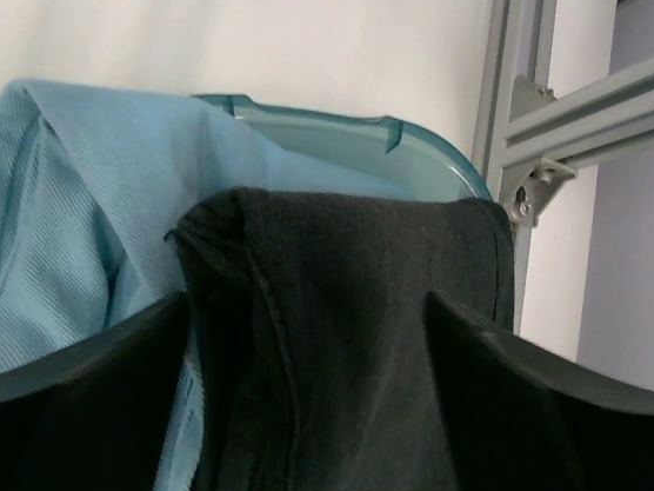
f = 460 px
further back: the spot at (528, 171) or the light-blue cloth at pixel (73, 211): The spot at (528, 171)
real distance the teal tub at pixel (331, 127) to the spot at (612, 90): 17.2 centimetres
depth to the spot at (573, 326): 43.0 centimetres
